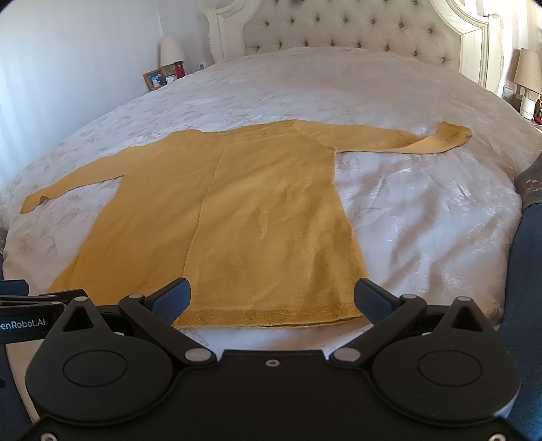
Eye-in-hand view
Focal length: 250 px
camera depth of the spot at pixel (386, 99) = 67.6 centimeters
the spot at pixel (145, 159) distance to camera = 49.4 centimeters
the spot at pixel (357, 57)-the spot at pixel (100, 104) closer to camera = the spot at pixel (357, 57)
